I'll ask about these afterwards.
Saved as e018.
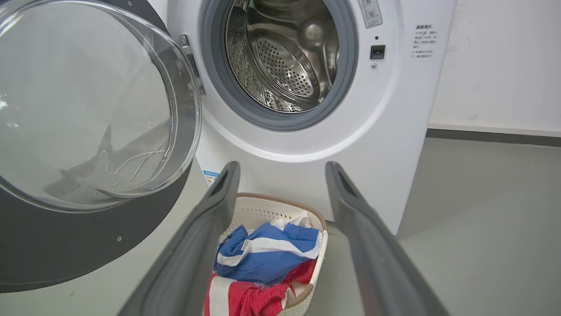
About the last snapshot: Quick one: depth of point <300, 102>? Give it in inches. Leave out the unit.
33.2

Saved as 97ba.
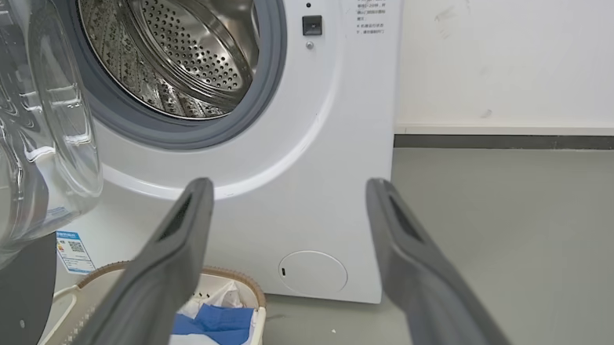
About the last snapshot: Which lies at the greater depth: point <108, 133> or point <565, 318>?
point <565, 318>

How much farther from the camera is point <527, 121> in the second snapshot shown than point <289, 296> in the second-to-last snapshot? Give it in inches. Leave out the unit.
27.7

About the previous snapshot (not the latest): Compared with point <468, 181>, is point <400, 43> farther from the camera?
nope

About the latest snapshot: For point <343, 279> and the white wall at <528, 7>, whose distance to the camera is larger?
white wall at <528, 7>

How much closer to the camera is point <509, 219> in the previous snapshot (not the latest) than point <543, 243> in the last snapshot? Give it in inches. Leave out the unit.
8.9

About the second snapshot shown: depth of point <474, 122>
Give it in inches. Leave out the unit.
43.3

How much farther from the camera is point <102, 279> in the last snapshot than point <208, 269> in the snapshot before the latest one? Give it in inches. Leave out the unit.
20.1

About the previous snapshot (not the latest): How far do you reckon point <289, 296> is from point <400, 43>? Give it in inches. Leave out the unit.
18.1

